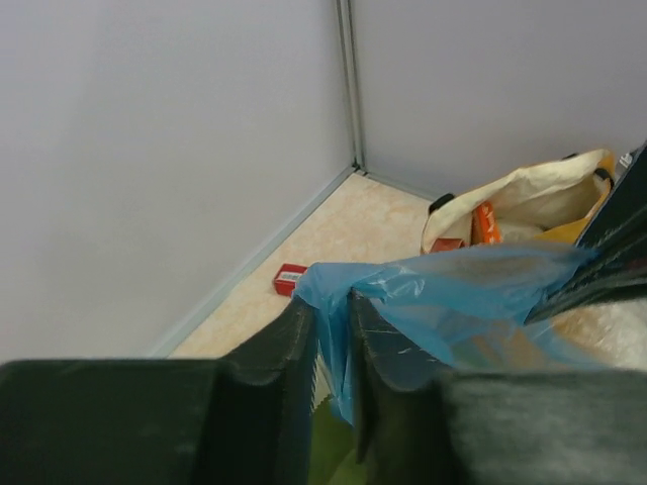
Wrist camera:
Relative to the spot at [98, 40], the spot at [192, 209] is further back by 214mm.
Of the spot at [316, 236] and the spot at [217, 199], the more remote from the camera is the spot at [316, 236].
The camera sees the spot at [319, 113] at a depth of 855mm.
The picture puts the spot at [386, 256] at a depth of 808mm.
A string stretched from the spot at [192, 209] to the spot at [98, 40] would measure 287mm.
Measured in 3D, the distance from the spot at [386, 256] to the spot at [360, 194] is 198mm.
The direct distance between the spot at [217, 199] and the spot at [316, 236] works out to 239mm.
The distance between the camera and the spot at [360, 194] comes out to 939mm.
